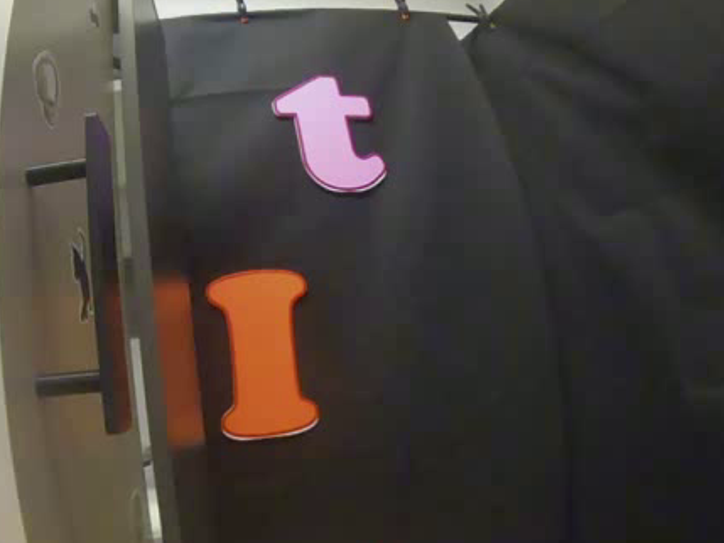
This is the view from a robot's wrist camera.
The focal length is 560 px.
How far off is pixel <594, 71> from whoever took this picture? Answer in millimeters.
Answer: 850 mm
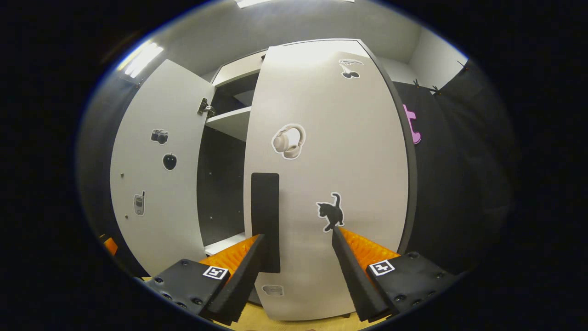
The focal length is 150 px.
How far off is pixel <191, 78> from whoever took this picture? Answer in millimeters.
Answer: 267 mm
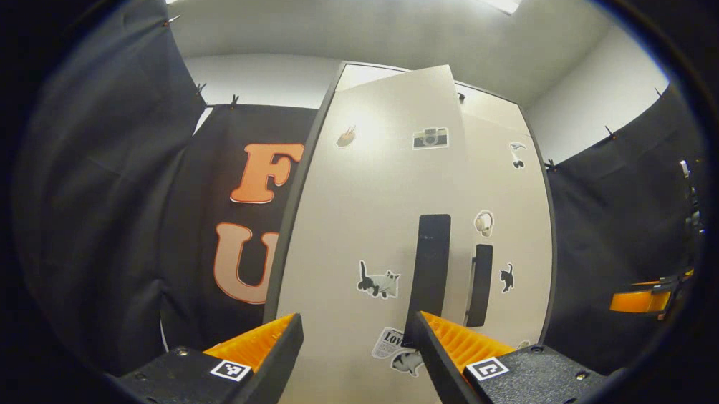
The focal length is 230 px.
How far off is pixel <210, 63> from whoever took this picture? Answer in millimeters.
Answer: 1539 mm
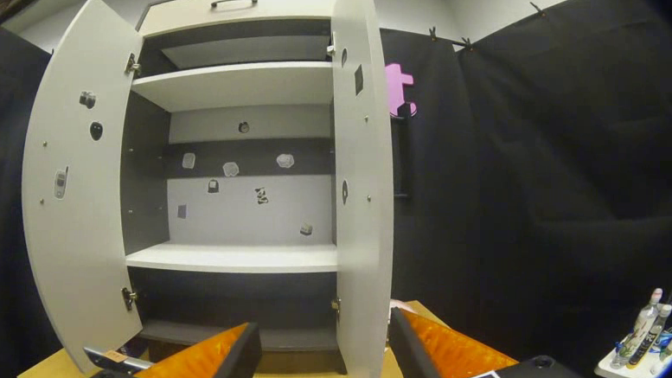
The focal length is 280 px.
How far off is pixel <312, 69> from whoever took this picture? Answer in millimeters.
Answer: 536 mm
